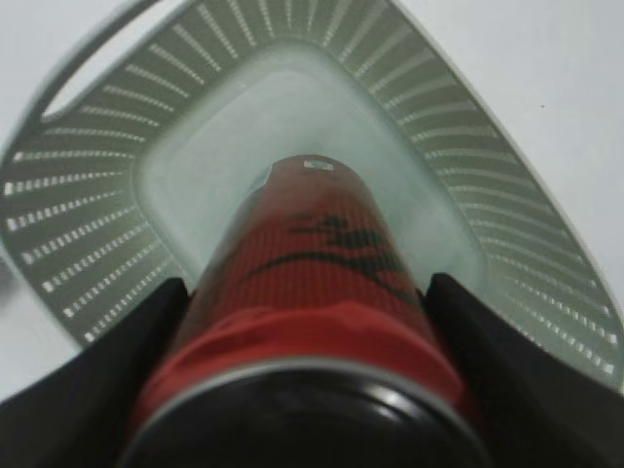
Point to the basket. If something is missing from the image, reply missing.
87,205

